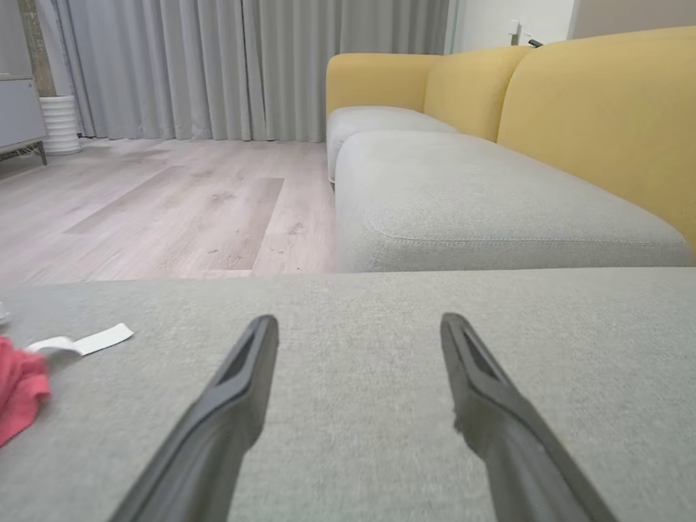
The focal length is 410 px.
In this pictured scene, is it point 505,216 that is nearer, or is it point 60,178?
point 505,216

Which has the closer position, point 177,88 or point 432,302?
point 432,302

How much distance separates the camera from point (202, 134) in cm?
356.3

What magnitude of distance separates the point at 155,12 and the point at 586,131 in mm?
3381

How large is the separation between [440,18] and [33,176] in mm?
3073

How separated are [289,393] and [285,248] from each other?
3.962ft

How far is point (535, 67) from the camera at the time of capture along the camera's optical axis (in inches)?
53.28

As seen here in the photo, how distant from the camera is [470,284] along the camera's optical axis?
1.242 ft

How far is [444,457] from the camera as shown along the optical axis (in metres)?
0.195

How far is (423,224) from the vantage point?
0.638 meters

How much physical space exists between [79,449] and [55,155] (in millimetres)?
3296

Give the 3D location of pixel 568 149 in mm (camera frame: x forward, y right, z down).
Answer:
(1117, 601, -305)

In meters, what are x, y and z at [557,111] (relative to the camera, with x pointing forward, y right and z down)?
(1.189, 0.605, -0.431)

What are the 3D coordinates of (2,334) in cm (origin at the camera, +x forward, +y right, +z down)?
(29.5, -25.5, 5.4)

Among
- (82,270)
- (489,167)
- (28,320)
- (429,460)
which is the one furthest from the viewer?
(82,270)

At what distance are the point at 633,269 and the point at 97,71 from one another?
398.2 cm

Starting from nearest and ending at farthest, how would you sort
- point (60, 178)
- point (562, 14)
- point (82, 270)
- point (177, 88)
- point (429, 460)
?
point (429, 460)
point (82, 270)
point (562, 14)
point (60, 178)
point (177, 88)

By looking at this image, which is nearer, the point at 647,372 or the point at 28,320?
the point at 647,372

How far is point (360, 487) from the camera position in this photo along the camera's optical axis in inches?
7.06

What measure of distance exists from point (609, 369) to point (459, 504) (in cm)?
15.5

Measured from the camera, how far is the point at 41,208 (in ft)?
5.849

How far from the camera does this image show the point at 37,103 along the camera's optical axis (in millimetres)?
2416

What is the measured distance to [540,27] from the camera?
1.904 meters
